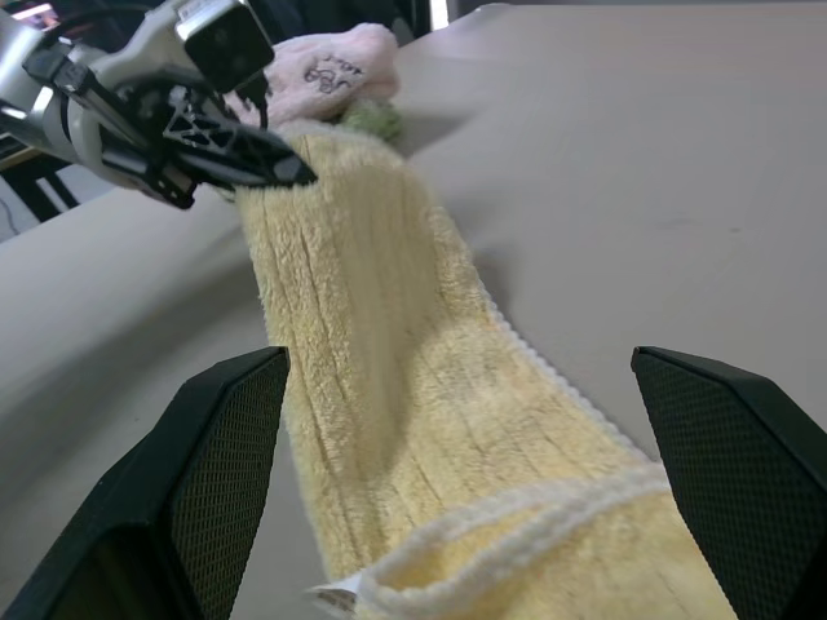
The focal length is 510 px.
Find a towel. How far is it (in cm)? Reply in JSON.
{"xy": [463, 478], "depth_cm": 19.1}
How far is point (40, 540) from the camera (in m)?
0.23
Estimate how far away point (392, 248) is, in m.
0.25
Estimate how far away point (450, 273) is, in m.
0.27
